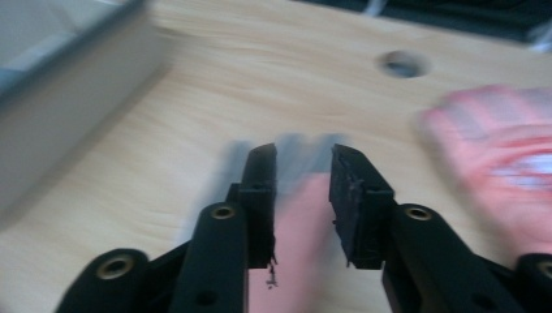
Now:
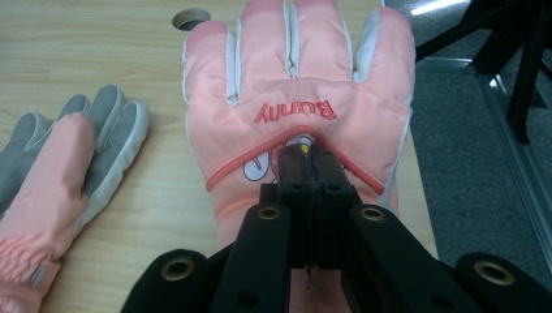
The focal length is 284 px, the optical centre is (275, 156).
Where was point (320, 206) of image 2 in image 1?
on the gripper
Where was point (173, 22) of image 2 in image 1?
[375, 61]
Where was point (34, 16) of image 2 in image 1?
[236, 26]
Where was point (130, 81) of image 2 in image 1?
[331, 123]
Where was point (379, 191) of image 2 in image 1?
out of view
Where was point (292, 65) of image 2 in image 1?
out of view
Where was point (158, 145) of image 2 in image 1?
hidden
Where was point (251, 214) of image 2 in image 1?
on the gripper
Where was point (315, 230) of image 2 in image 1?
on the gripper
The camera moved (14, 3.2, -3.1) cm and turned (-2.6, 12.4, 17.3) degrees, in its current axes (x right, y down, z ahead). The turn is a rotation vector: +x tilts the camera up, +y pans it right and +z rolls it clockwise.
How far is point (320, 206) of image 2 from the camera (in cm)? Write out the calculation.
Match in image 1: it moves with the camera, so can't triangulate
Depth ≈ 8.0 cm
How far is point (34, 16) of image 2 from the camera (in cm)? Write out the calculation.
Match in image 1: (236, 26)
Lens distortion: small
Corrected for the turn = (236, 26) rotated by (2.6, -12.4, -17.3) degrees = (126, 29)
Parallax in x = 126 - 34 = 92 px
Pixels from centre = 126 - 275 = -149 px
Depth = (focal length · move right - pixels from centre · move ahead) / parallax = (284 · 14 - (-149) · (-3.1)) / 92 = (3976 - 461.9) / 92 = 3514.1 / 92 = 38.2 cm
